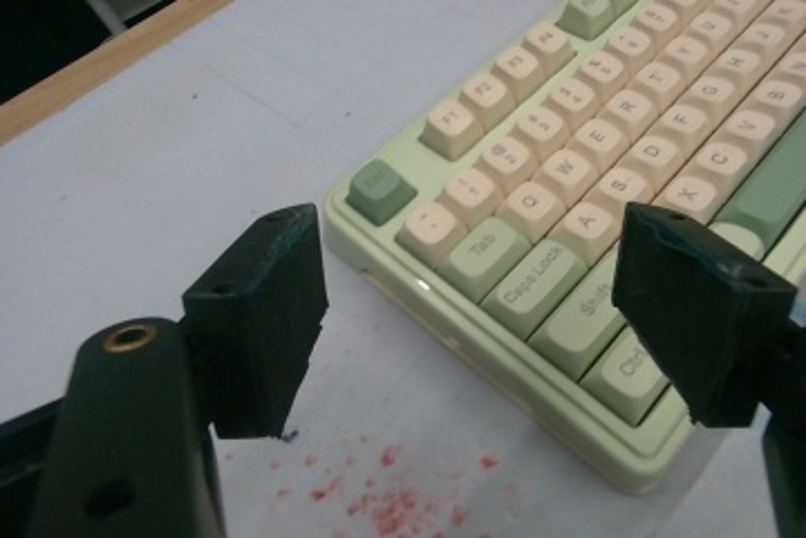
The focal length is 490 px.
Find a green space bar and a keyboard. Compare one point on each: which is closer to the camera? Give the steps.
Green space bar: pixel (780, 184), depth ≈ 15.3 cm
Keyboard: pixel (724, 110), depth ≈ 17.4 cm
Depths: 15.3 < 17.4
Closer to the camera: green space bar
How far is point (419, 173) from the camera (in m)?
0.181
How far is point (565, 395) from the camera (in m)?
0.135
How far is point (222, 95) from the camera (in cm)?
28.2
